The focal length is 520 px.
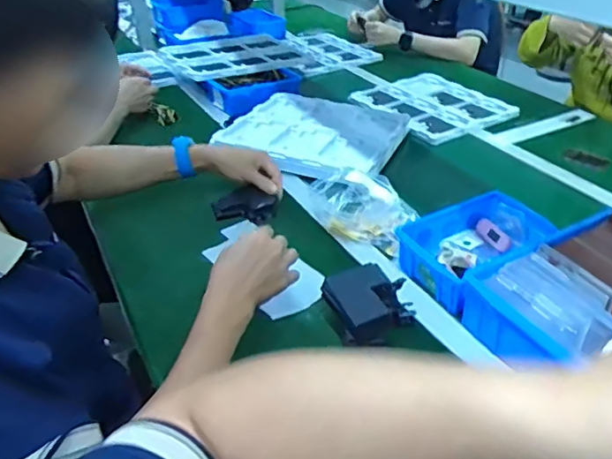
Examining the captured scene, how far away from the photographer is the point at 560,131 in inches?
44.48

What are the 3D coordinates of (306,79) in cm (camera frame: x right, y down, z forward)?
(0.7, -43.8, 150.2)

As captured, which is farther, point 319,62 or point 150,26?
point 150,26

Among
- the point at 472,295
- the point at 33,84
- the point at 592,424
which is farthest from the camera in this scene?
the point at 472,295

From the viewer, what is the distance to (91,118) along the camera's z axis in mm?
664

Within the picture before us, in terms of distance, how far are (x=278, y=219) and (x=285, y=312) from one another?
22.6cm

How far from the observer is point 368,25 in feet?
5.374

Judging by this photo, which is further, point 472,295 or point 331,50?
point 331,50

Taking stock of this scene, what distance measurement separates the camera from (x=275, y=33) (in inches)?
72.55

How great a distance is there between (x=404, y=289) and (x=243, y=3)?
180.9 centimetres

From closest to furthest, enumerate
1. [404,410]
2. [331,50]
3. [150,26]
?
1. [404,410]
2. [331,50]
3. [150,26]

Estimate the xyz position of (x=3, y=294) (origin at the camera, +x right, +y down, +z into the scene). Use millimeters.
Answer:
(-244, 52, 462)

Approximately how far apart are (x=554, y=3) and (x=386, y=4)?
1754 millimetres

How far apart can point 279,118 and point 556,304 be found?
72.8 cm

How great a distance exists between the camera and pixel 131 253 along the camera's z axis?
0.840 metres

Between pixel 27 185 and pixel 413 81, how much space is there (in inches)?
40.81

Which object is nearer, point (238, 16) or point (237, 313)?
point (237, 313)

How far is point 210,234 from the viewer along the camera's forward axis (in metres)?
0.862

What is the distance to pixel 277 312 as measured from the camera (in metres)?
0.663

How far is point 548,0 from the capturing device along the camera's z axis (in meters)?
0.385

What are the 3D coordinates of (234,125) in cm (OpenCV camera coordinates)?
(-14.5, -21.8, 110.7)

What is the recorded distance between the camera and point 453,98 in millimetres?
1283

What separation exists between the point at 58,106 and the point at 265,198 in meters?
0.349
